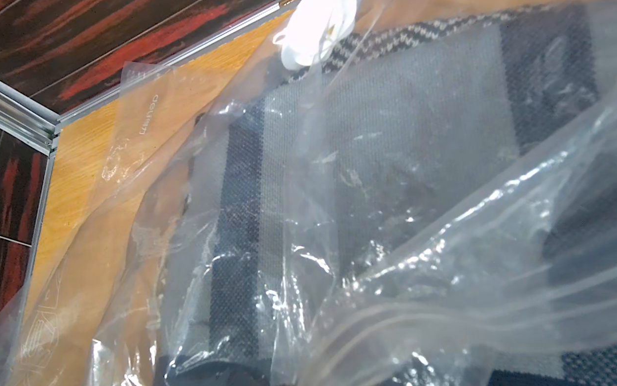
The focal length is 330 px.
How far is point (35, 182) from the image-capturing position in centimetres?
53.3

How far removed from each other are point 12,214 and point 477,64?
651 mm

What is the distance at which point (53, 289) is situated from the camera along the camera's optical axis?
0.375m

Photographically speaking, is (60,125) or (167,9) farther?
(60,125)

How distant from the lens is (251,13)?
1.511 ft

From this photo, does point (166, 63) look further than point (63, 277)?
Yes

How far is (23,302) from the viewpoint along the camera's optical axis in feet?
1.296

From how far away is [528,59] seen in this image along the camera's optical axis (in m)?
0.142

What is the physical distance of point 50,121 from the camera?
1.780 feet

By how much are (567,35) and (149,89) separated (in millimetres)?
468

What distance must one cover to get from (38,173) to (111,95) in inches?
7.75

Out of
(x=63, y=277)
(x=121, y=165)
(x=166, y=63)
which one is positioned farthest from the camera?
(x=166, y=63)

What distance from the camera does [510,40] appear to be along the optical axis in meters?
0.149

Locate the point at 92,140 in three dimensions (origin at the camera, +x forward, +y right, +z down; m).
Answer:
(0.482, -0.330, -0.073)

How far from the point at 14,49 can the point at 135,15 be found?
18.2 cm

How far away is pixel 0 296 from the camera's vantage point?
45.4 cm

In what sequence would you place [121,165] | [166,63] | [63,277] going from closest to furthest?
[63,277] < [121,165] < [166,63]

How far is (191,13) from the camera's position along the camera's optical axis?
45.1 centimetres

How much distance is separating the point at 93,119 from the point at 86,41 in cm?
10.6

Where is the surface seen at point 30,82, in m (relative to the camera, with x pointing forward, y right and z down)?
(0.489, -0.433, -0.160)

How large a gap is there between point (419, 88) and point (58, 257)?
18.56 inches

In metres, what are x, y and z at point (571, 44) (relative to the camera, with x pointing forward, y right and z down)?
(0.136, 0.098, -0.052)

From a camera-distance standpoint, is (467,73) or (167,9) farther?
(167,9)
